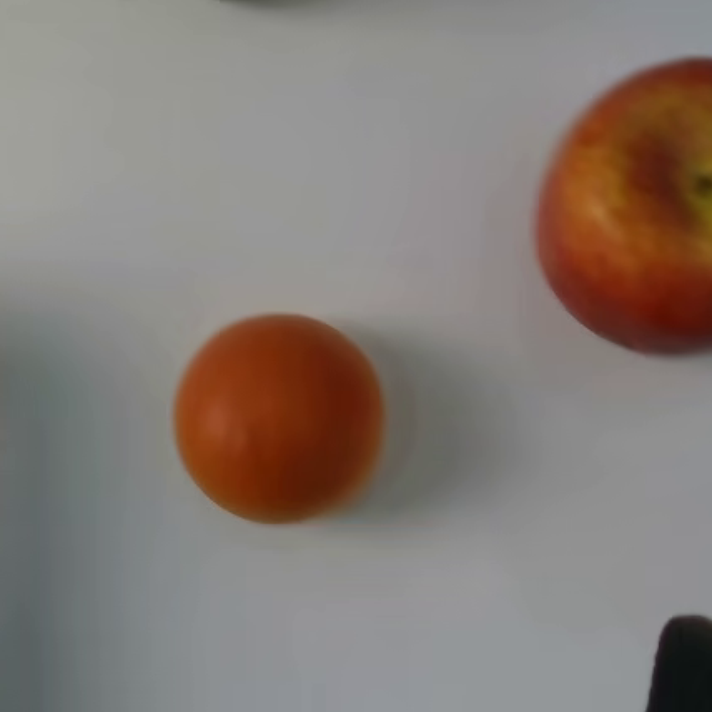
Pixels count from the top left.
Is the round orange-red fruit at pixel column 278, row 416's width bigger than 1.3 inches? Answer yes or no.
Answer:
Yes.
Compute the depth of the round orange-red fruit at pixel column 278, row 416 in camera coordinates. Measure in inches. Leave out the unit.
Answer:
12.4
